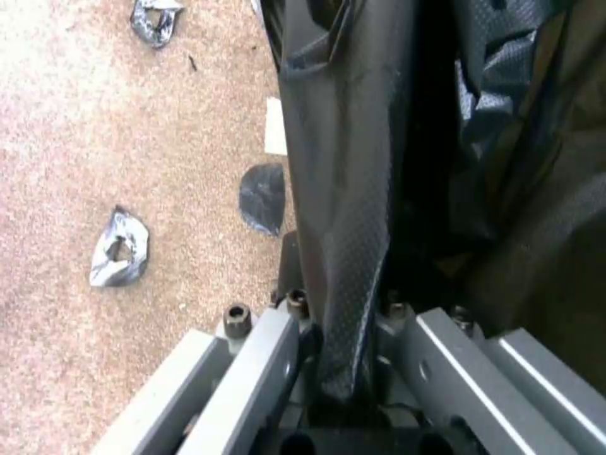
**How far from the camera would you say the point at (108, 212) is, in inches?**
12.3 in.

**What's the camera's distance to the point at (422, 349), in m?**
0.087 m.

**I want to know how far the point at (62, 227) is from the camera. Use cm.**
30.5 cm.

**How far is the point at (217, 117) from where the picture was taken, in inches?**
13.6 in.

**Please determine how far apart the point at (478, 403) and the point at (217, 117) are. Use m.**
0.332 m.

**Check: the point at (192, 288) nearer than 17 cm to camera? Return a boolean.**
False

